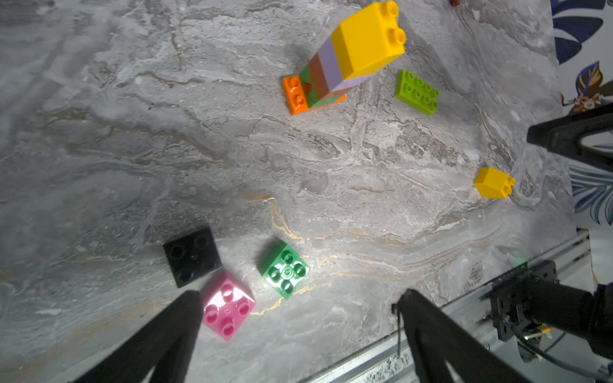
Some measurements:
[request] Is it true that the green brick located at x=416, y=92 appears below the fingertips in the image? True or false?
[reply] False.
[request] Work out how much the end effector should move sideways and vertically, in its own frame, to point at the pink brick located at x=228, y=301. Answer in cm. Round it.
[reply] 6 cm left; 6 cm down.
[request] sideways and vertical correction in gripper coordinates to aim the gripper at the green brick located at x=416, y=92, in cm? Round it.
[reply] 14 cm right; 6 cm up.
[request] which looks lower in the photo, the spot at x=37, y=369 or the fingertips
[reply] The spot at x=37, y=369.
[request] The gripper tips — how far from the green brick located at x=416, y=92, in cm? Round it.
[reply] 27 cm.
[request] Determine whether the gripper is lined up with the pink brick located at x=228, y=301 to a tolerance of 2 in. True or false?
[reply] False.
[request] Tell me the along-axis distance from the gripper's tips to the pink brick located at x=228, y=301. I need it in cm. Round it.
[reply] 4 cm.
